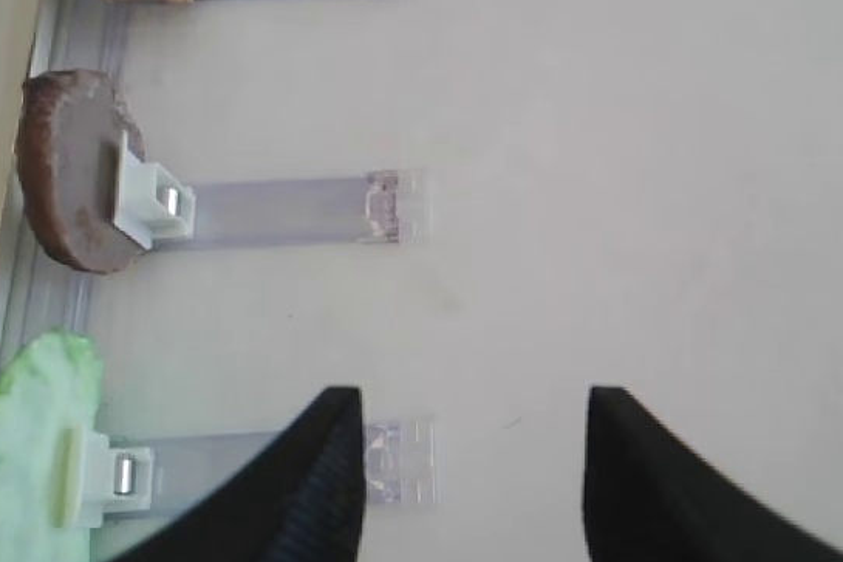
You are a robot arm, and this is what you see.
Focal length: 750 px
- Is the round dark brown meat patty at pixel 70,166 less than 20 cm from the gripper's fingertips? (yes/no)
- No.
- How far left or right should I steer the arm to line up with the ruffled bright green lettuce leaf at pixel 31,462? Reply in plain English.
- 15.6 cm to the left or so.
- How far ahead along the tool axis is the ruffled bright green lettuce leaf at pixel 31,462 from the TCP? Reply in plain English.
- Looks like 12.3 cm.
